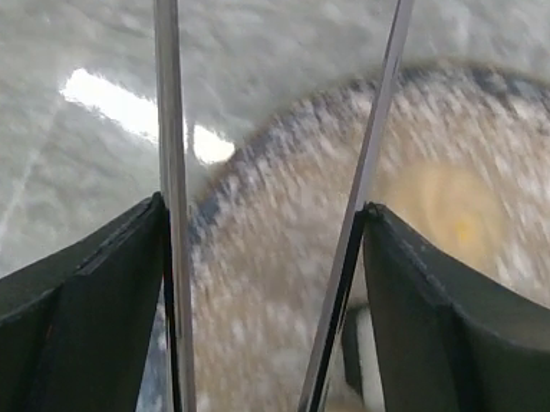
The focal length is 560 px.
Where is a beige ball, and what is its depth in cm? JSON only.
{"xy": [440, 198], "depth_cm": 22.4}
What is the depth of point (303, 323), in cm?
24.5
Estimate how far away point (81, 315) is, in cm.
8.8
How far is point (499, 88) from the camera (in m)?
0.255
